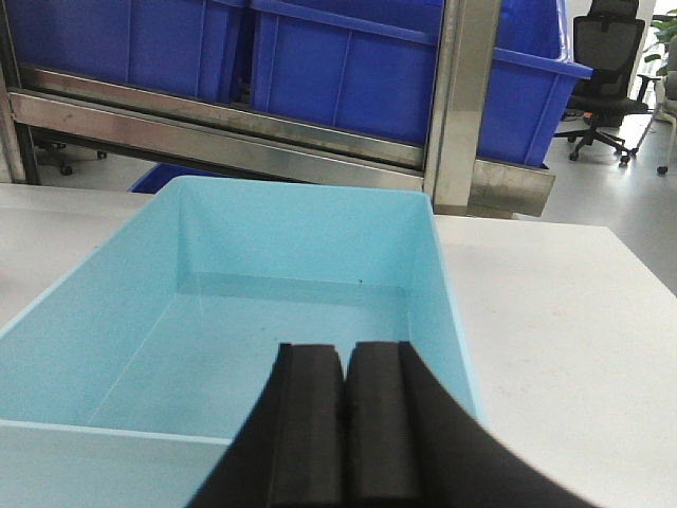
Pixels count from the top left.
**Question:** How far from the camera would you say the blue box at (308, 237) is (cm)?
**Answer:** That's 50.0 centimetres.

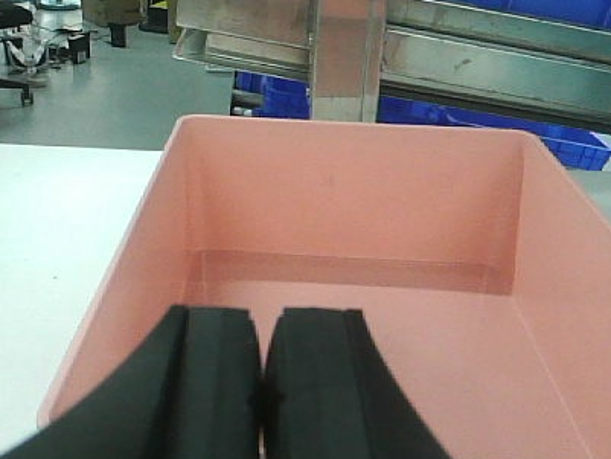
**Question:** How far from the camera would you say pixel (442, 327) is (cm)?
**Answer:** That's 47.2 centimetres.

